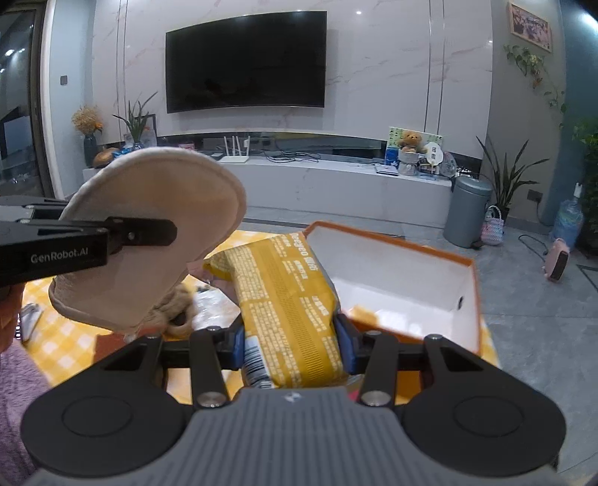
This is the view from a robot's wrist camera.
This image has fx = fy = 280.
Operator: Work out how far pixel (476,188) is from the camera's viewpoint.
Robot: 129 cm
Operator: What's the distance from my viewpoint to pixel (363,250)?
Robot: 47 cm
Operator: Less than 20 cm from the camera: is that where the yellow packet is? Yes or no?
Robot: Yes
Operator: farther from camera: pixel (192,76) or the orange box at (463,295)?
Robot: Pixel (192,76)
